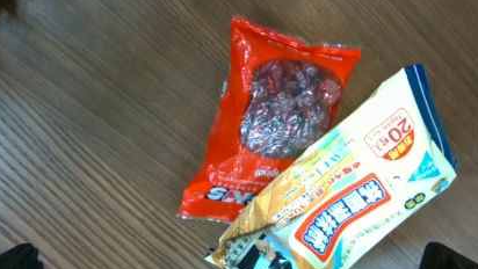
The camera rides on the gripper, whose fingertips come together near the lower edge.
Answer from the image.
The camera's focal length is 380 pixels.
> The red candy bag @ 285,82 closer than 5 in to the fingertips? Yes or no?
no
